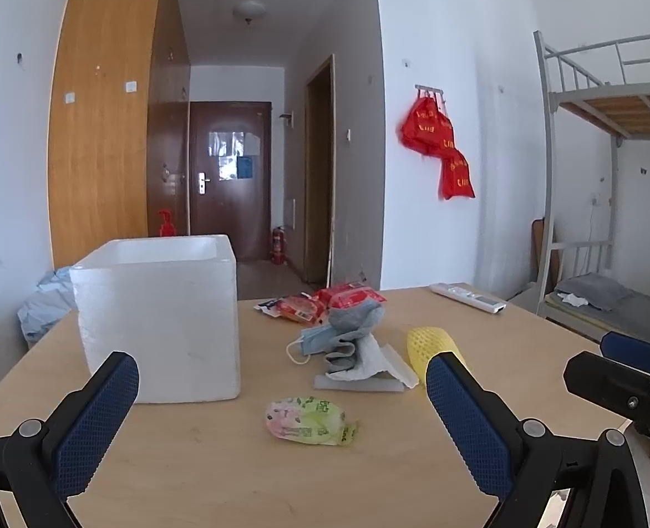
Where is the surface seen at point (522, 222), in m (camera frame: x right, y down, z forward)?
(1.474, -0.290, 2.221)

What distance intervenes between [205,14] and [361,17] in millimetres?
1487

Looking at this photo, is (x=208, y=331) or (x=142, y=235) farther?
(x=142, y=235)

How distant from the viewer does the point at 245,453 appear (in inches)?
10.73

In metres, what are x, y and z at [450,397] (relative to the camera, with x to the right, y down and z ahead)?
(0.039, 0.041, 0.094)

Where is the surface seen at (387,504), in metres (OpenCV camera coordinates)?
(0.056, 0.190, 0.219)

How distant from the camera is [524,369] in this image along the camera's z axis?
415mm

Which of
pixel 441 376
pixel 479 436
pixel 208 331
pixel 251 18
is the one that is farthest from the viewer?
pixel 251 18

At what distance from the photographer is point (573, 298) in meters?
1.418

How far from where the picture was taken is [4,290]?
92.9cm

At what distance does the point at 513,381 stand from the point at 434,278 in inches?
67.71

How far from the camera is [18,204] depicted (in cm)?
103.8

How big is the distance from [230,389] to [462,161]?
190.2 cm

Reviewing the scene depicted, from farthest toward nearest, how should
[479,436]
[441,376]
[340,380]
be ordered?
[340,380], [441,376], [479,436]

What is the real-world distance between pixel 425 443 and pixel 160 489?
243 millimetres

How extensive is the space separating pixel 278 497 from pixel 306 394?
0.508 ft

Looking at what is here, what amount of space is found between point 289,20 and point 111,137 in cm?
211.9

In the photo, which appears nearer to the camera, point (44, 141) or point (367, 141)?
point (44, 141)

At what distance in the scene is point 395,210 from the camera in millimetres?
1868

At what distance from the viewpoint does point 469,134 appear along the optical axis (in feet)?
6.298

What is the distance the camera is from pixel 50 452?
48mm

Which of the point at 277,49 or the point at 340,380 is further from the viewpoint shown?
the point at 277,49

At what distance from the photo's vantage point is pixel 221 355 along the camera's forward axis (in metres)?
0.333
